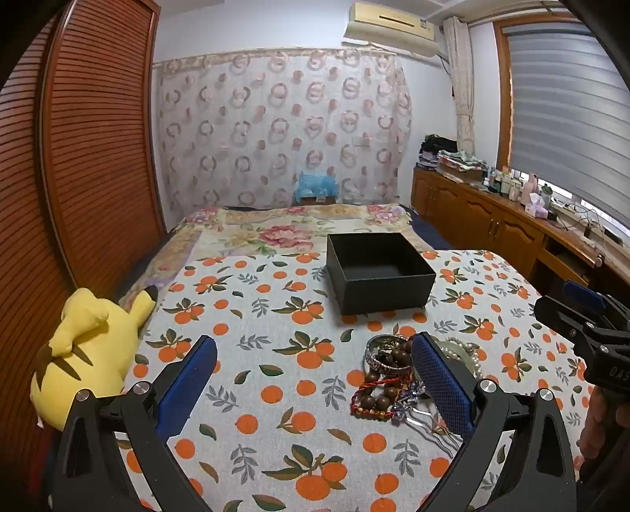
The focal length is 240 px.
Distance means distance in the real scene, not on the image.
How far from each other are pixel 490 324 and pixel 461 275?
12.6cm

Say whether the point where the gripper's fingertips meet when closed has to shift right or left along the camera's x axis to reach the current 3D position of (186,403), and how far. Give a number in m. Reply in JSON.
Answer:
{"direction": "left", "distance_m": 0.048}

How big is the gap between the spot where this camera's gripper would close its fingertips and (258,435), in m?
0.131

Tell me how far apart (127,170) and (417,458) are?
126.9cm

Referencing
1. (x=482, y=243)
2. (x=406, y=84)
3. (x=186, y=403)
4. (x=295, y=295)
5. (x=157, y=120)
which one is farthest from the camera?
(x=406, y=84)

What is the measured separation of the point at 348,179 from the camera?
211.3 centimetres

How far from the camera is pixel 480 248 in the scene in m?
1.386

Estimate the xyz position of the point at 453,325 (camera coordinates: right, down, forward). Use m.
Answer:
(0.190, 0.079, 0.287)

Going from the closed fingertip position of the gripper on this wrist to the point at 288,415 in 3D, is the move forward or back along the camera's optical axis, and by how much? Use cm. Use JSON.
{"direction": "forward", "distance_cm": 6.3}

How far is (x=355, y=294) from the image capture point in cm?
29.0

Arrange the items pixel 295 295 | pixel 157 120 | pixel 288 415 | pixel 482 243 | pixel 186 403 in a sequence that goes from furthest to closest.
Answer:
pixel 157 120 → pixel 482 243 → pixel 295 295 → pixel 288 415 → pixel 186 403

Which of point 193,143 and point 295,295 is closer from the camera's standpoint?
point 295,295

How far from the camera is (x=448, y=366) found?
0.249ft

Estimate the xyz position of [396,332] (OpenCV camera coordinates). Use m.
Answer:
(0.102, 0.080, 0.283)

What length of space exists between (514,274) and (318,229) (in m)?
0.989

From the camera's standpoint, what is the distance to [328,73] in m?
1.591

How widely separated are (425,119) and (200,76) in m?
2.123

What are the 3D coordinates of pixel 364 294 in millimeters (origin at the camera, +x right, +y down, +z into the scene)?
(61, 32, 290)

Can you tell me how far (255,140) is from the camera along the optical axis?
1.829 meters

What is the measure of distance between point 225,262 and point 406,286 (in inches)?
12.00

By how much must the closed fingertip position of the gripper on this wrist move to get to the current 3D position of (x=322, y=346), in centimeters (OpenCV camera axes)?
(0.9, 5.5, 13.5)

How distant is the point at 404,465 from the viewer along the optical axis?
144mm

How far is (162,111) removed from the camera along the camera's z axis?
59.15 inches

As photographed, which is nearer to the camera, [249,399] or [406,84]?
[249,399]

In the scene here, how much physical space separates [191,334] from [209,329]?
0.025 meters

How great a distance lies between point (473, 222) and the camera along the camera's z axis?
143.8cm

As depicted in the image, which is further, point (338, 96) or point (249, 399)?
point (338, 96)
